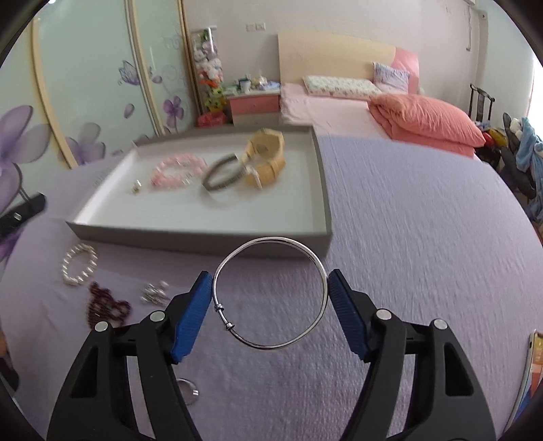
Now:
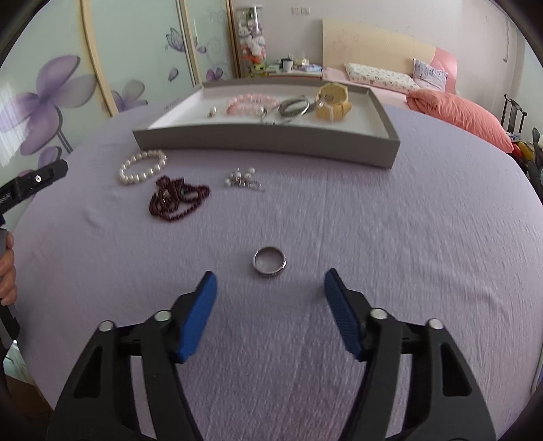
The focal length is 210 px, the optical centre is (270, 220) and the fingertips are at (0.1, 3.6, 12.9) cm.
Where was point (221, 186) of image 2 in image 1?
[139, 302]
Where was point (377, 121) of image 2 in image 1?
[317, 179]
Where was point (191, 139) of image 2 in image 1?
[112, 237]
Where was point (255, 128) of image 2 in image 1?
[164, 233]
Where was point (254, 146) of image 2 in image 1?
[167, 247]
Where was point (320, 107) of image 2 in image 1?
[248, 174]
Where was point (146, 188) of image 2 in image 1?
[83, 293]
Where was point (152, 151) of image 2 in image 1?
[86, 244]
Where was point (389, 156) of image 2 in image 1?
[318, 250]
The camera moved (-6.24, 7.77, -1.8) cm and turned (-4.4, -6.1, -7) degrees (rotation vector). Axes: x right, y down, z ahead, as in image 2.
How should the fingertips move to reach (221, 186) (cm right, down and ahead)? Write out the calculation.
Same point in image 1: (139, 302)
Lens distortion: too large to triangulate
Estimated depth ≈ 18.5 cm
Right of the camera ≈ -4.5 cm
Down from the camera ≈ -3.1 cm
From the fingertips = (right, down, depth) - fingertips = (-4.5, -3.1, 18.5) - (0.1, 3.6, 12.9) = (-4.6, -6.7, 5.6) cm
Between the fingers? no
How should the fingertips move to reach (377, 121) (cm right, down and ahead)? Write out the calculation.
Same point in image 1: (317, 179)
Lens distortion: too large to triangulate
Estimated depth ≈ 23.5 cm
Right of the camera ≈ 14.5 cm
Down from the camera ≈ -13.5 cm
From the fingertips = (right, down, depth) - fingertips = (14.5, -13.5, 23.5) - (0.1, 3.6, 12.9) = (14.4, -17.1, 10.6) cm
Between the fingers? no
